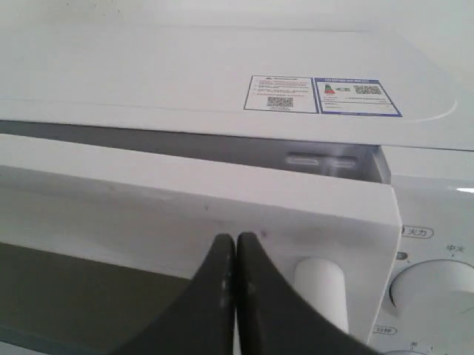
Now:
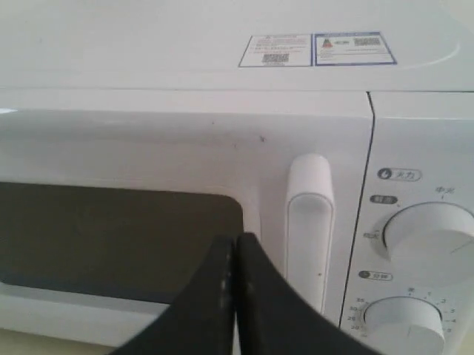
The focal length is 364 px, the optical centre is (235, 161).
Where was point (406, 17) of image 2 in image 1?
[401, 66]
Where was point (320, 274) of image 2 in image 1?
hidden
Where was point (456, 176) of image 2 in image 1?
[468, 236]
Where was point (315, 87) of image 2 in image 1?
[325, 137]
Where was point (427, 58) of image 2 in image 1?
[429, 111]
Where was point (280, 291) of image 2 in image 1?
on the gripper
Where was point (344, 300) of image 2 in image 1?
hidden
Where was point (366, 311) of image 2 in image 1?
out of view
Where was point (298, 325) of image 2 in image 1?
on the gripper
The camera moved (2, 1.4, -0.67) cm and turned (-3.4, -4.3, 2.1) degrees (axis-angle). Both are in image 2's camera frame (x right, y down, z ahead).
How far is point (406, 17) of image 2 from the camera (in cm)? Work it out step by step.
Same point in image 1: (401, 66)
Lens distortion: small
With the camera's turn undone = (401, 66) rotated by (3.4, 4.3, -2.1) degrees = (434, 31)
Disparity in x = 434 - 406 = 28 px
Pixels from centre = 434 - 235 = 199 px
Depth = (focal length × move right - pixels from centre × move ahead) / disparity = (364 × 2 - 199 × (-0.67)) / 28 = (728 - (-133.33)) / 28 = 861.33 / 28 = 30.8 cm
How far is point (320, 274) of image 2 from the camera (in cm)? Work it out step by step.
Same point in image 1: hidden, so can't triangulate
Estimated depth ≈ 18.9 cm
